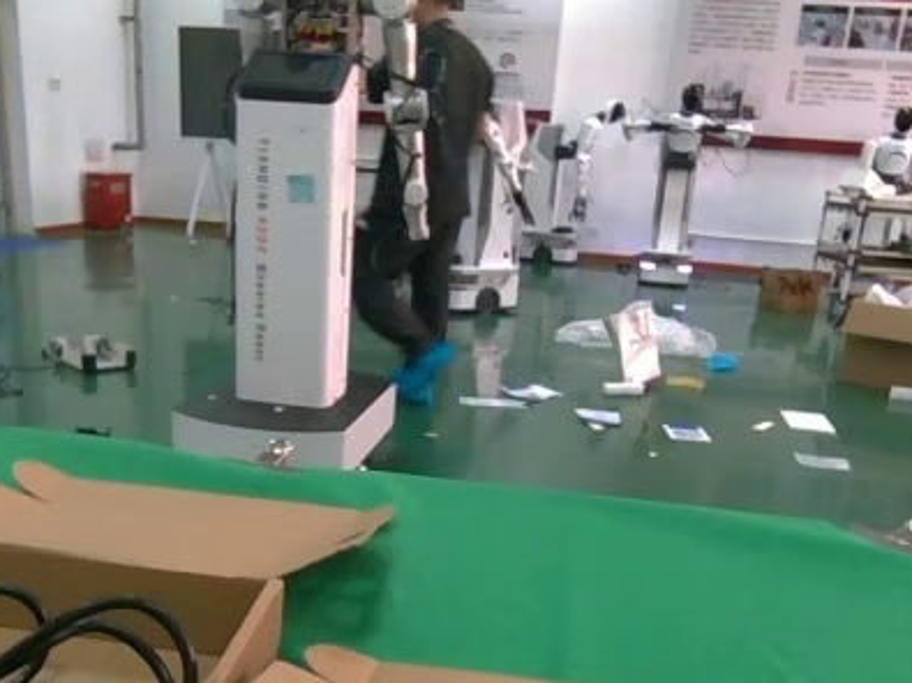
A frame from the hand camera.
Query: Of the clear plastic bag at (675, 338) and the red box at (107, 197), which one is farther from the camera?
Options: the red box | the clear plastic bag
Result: the red box
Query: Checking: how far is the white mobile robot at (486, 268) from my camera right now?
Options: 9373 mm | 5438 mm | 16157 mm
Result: 5438 mm
